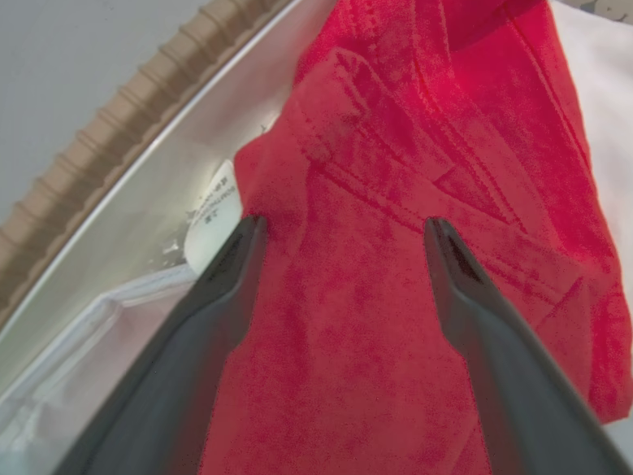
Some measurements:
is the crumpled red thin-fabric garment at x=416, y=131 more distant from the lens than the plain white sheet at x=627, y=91 No
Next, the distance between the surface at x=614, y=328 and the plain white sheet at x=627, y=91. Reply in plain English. Looks like 92 mm.
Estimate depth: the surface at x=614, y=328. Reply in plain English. Maybe 147 mm.
